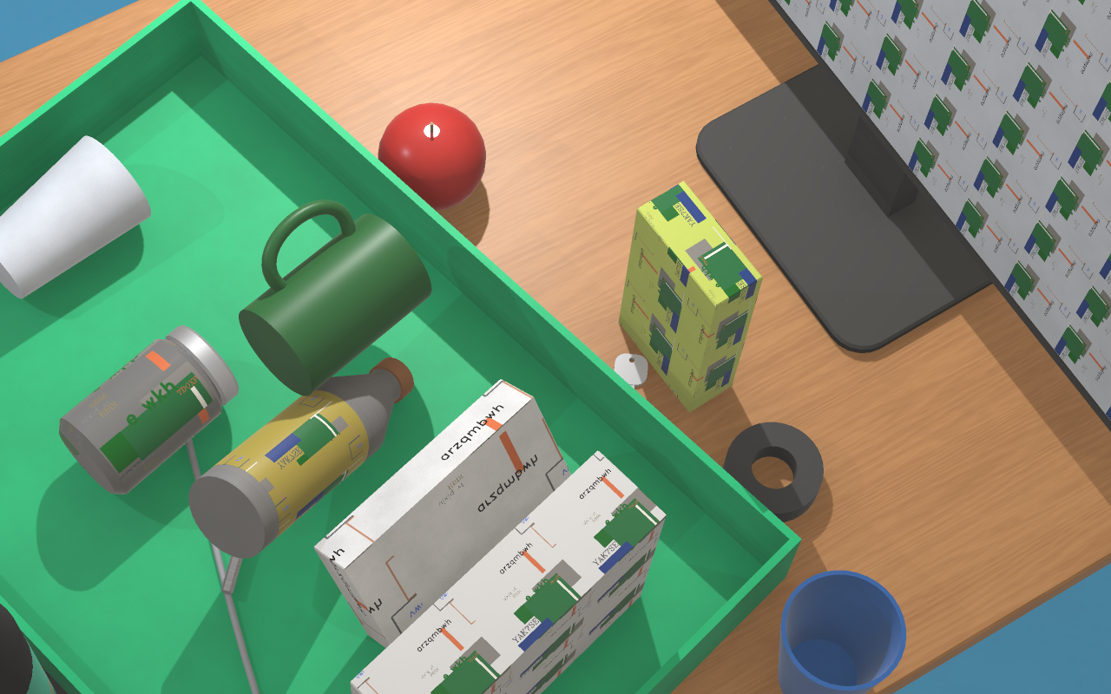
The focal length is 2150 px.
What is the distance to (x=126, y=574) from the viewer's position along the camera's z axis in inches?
57.34

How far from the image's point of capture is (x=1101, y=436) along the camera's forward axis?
1.537m

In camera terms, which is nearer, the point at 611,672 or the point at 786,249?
the point at 611,672

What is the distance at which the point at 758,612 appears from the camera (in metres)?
1.469

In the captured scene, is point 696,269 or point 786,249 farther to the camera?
point 786,249

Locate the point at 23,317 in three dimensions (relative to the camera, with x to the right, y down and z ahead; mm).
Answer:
(-380, -21, 1536)

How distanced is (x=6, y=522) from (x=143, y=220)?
0.785 ft

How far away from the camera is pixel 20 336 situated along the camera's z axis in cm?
153.0

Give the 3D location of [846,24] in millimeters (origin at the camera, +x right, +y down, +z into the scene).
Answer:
(201, -222, 1482)

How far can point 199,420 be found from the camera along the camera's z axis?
1458 millimetres

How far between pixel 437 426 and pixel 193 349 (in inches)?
7.09

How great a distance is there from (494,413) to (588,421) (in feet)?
0.385

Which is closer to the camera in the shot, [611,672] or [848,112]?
[611,672]

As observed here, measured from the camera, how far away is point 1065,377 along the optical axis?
155.6 centimetres

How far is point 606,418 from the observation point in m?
1.515

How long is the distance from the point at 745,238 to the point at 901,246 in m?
0.115

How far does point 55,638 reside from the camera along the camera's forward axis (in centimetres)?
143.5
